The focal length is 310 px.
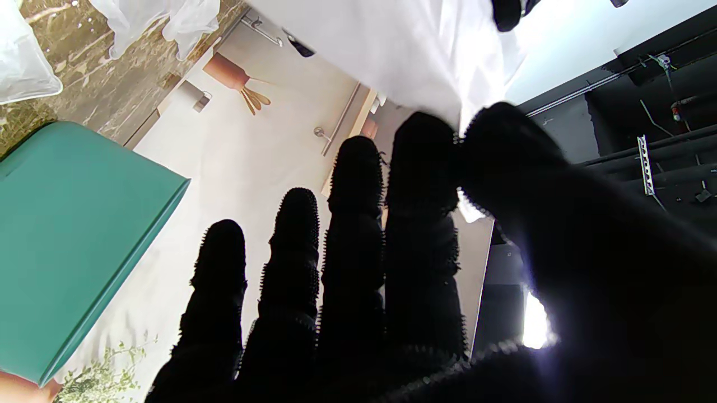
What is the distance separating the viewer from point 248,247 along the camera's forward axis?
740 mm

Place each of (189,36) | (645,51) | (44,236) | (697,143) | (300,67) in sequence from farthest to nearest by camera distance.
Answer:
(645,51) > (697,143) > (300,67) > (189,36) > (44,236)

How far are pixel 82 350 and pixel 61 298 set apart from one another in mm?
399

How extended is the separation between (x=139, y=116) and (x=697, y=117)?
10.577ft

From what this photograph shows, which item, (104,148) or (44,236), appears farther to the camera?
(104,148)

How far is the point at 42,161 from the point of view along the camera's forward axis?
299 millimetres

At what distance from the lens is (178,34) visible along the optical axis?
46.1 cm

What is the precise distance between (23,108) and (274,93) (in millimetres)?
609

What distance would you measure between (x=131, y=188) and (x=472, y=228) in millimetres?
1078

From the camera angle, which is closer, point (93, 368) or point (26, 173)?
point (26, 173)

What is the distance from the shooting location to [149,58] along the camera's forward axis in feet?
1.465

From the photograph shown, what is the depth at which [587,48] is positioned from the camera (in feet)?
7.607

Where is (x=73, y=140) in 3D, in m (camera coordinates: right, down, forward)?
(-0.290, -0.063, 0.320)

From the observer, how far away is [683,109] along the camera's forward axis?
6.992 feet

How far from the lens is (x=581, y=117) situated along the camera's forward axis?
2.645 meters

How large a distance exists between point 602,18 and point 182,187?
112.10 inches

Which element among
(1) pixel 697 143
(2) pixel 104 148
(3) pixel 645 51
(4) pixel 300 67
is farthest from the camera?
(3) pixel 645 51

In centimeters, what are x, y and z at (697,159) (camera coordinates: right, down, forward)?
(215.9, -25.2, 184.5)

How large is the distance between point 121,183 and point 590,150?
307.4 cm

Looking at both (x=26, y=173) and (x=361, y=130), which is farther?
(x=361, y=130)

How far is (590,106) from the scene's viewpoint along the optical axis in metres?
2.641

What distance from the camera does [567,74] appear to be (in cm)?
264.9

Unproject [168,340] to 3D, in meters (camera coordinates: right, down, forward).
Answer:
(-0.372, 0.291, 0.632)
